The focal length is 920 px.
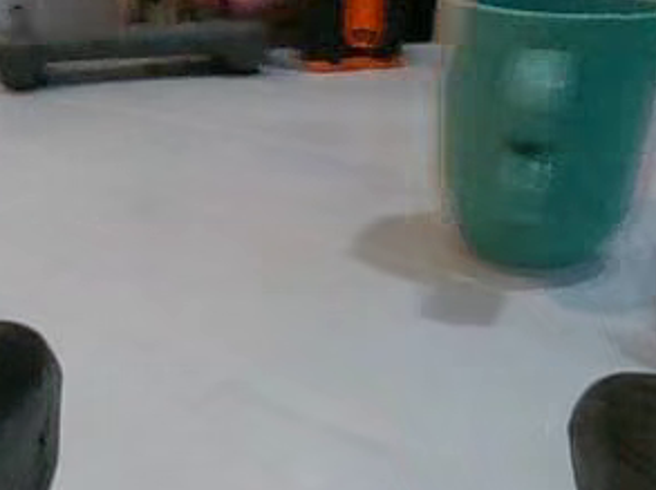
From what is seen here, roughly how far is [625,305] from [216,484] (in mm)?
172

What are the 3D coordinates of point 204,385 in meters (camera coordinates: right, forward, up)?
(-0.037, 0.266, -0.042)

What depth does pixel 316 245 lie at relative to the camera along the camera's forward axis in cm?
37.3

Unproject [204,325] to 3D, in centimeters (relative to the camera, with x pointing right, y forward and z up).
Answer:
(-4.2, 30.4, -2.7)

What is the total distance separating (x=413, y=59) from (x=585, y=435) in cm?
66.2

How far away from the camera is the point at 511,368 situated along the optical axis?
0.923 ft

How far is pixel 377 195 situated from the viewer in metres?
0.43

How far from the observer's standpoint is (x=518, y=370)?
0.28 meters

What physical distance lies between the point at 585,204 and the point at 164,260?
158 mm

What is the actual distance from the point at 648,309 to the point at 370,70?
42.0 cm

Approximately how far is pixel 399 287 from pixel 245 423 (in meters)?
0.10

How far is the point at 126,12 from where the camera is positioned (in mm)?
1103

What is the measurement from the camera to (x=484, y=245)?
0.34 metres

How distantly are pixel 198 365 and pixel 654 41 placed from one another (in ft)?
0.59

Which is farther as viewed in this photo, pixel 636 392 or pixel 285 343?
pixel 285 343

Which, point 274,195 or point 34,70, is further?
point 34,70

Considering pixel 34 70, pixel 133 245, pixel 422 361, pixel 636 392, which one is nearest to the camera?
pixel 636 392

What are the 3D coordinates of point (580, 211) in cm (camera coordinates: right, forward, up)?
(8.8, 32.6, 1.1)

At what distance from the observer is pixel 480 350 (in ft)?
0.96

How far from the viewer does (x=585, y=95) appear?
0.30m

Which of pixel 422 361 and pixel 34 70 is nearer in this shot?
pixel 422 361

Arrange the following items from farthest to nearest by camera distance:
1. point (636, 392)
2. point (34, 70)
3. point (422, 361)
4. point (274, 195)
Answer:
1. point (34, 70)
2. point (274, 195)
3. point (422, 361)
4. point (636, 392)

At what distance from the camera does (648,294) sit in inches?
13.16
